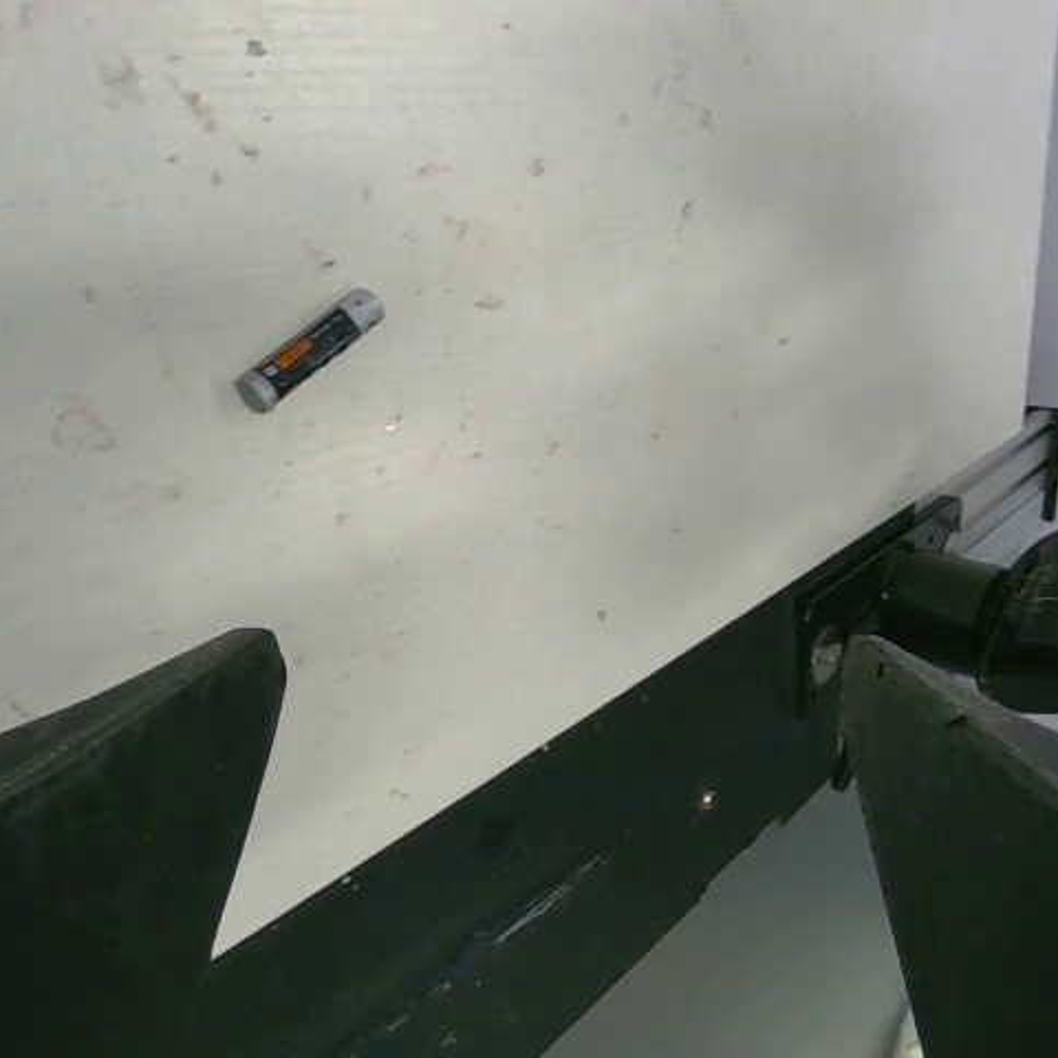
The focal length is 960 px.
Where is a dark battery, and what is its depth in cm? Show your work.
Location: (314, 347)
Edge pixels: (245, 401), (375, 296)
Span in pixels = sqrt((375 - 245)^2 + (401 - 296)^2) = 167 px
Actual span ≈ 4.3 cm
Distance from the camera = focal length * actual span / span in pixels = 960 * 4.3 / 167 = 24.7 cm
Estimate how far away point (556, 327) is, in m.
0.31
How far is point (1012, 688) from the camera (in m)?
0.46
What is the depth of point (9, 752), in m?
0.09
